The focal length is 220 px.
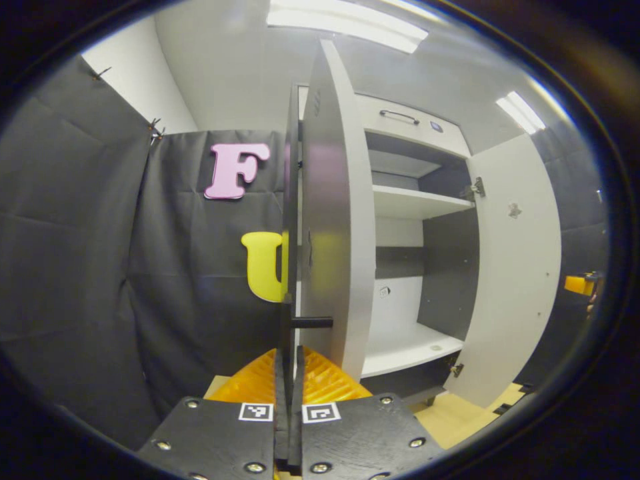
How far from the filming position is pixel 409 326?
0.234 m

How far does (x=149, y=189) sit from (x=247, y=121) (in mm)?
782

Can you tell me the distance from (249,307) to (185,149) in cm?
35.6

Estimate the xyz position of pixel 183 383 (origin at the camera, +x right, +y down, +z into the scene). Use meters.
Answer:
(-0.271, 0.351, 0.281)

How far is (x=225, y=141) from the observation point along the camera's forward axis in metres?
0.333

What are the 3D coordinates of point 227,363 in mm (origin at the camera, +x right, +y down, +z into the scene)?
(-161, 260, 304)

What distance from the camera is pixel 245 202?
339mm

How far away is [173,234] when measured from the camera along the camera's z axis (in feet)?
0.982

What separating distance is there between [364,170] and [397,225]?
0.563ft

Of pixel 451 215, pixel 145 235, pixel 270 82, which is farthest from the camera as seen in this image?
pixel 270 82

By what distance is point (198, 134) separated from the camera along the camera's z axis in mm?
319

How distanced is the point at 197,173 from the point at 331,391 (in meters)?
0.395

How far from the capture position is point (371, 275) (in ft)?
0.294

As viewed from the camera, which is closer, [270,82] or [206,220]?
[206,220]

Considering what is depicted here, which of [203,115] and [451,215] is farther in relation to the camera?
[203,115]

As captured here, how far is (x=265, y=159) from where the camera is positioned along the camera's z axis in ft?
1.157

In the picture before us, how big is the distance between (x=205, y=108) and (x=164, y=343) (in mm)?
1066

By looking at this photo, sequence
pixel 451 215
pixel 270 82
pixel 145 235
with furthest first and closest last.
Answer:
pixel 270 82, pixel 145 235, pixel 451 215

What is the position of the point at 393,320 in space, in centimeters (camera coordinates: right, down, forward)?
(9.4, 11.0, 23.6)

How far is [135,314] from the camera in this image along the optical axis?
26.2 cm

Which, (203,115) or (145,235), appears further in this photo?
(203,115)

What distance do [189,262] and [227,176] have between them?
181mm

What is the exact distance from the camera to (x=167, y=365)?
27.4 centimetres
